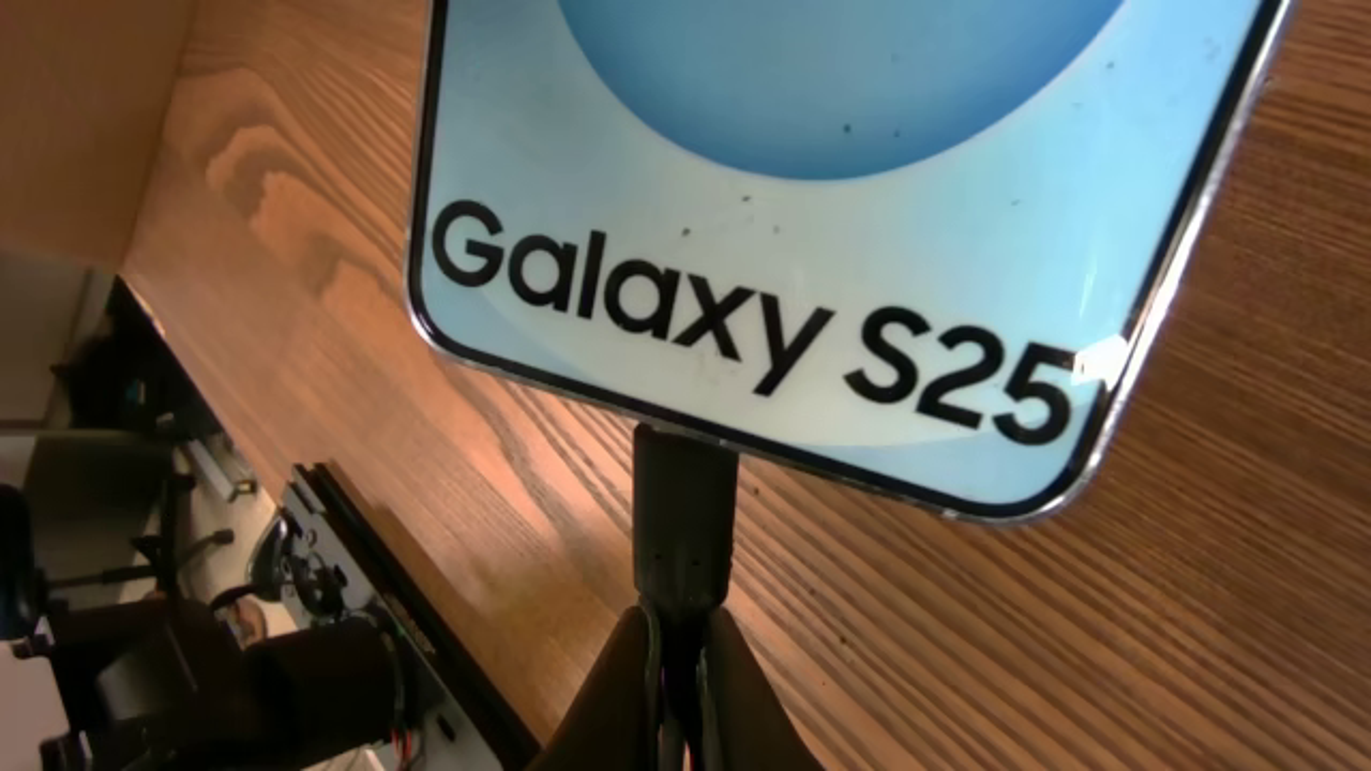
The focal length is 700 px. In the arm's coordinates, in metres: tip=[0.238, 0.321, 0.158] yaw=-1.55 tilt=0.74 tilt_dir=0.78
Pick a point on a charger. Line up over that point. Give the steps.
Charger: pixel (686, 515)
Where the gripper would land: (941, 521)
Error right in the image: about 0.007 m, ignoring height (the point only appears left of the landing spot because of the viewpoint)
Error up in the image: about 0.019 m
Image right, in the arm's axes = (cos(yaw), sin(yaw)) = (cos(-1.55), sin(-1.55)) = (0.021, -1.000)
Image up, in the arm's axes = (-sin(yaw), cos(yaw)) = (1.000, 0.021)
Move = error right * image right + error up * image up = 0.007 * (0.021, -1.000) + 0.019 * (1.000, 0.021) = (0.019, -0.007) m
Target = tip + move = (0.238, 0.321) + (0.019, -0.007) = (0.257, 0.314) m
Distance to move = sqrt(0.019^2 + (-0.007)^2) = 0.02025 m
Lined up before the move (within 0.02 m)? 0.02025 >= 0.02, so no
